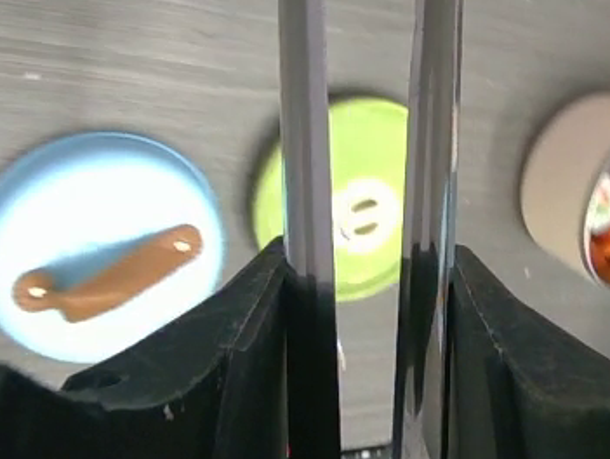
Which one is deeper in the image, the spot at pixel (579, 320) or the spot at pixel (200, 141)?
The spot at pixel (579, 320) is the more distant one.

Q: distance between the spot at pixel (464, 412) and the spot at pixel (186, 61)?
My estimate is 252 mm.

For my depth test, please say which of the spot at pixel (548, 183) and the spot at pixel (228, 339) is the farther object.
The spot at pixel (548, 183) sits farther back.

